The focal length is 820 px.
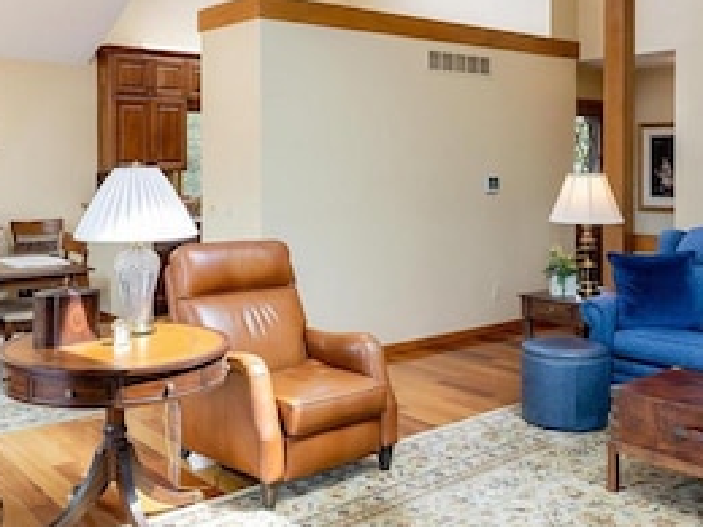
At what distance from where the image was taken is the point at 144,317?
3.12 metres

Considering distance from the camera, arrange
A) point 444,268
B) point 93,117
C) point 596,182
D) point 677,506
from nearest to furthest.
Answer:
point 677,506, point 596,182, point 444,268, point 93,117

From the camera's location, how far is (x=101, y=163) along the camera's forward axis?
7715 mm

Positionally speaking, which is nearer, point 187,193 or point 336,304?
point 336,304

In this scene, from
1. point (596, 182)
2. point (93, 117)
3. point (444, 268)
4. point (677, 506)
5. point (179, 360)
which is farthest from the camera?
point (93, 117)

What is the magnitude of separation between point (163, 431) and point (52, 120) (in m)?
4.15

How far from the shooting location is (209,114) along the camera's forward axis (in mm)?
5409

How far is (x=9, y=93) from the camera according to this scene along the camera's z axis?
7.15 m

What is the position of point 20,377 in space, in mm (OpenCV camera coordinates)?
(-1111, 376, 2747)

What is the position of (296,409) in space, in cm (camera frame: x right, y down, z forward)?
(-23, 58, 334)

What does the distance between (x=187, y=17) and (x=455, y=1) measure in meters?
2.64

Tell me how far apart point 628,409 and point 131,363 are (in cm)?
201

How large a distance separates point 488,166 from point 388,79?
3.92 feet

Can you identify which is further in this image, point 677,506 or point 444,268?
point 444,268

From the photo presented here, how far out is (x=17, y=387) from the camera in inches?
109

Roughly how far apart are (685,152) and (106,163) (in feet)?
16.5

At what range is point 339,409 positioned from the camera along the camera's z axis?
11.4 feet

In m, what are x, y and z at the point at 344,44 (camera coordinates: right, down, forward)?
(-0.05, -1.45, 5.38)

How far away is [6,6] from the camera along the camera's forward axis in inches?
251

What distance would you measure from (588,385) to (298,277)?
191 centimetres

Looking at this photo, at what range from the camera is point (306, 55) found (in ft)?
17.0

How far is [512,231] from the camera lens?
21.7 feet

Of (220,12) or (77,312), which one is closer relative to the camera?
(77,312)
